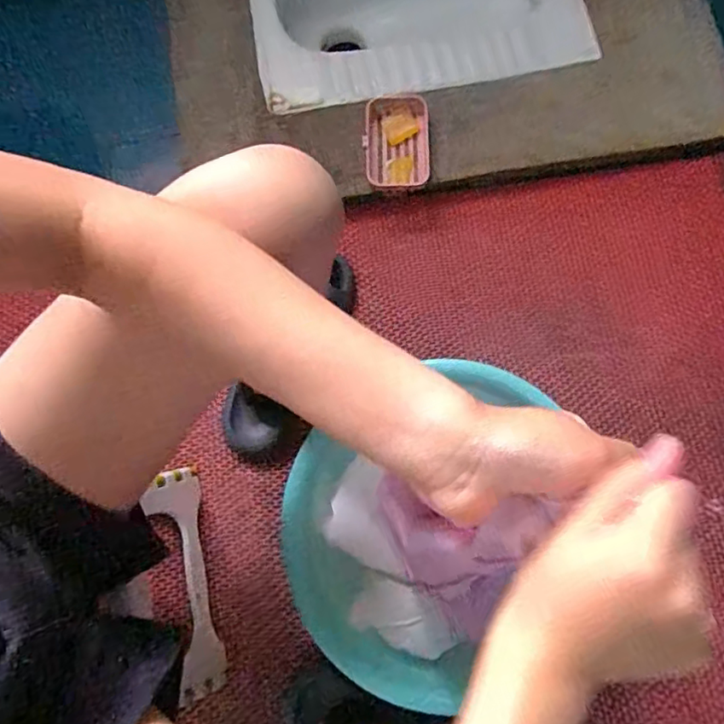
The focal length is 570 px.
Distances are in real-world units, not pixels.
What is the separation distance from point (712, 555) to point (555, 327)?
372 millimetres

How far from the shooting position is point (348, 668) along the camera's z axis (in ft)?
1.900

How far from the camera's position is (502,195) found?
0.770 meters

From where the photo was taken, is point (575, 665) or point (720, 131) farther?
point (720, 131)

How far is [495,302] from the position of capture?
2.626 ft

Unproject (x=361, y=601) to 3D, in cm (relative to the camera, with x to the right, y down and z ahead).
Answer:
(0.2, 23.9, 60.7)

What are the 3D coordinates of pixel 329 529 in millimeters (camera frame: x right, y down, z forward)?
(-31, 173, 626)

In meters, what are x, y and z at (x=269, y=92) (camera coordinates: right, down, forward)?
(-0.129, -0.382, 0.791)

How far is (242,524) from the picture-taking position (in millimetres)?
744

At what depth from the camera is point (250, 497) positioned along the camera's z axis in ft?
2.440

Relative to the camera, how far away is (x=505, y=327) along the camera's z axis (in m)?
0.799

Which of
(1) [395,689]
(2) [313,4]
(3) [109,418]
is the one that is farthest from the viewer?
(2) [313,4]

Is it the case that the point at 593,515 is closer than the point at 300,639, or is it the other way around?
the point at 593,515

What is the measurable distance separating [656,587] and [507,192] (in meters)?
0.637

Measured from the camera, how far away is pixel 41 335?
1.267ft

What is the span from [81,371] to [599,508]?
1.078ft

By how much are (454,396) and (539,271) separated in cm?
58.3

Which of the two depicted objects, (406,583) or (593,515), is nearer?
(593,515)

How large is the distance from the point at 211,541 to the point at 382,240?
1.455 ft

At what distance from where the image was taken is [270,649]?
69.5 cm

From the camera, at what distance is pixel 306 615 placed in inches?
23.74

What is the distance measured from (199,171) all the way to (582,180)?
0.603 metres

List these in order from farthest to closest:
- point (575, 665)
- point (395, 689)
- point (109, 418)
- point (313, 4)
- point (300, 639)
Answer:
1. point (313, 4)
2. point (300, 639)
3. point (395, 689)
4. point (109, 418)
5. point (575, 665)
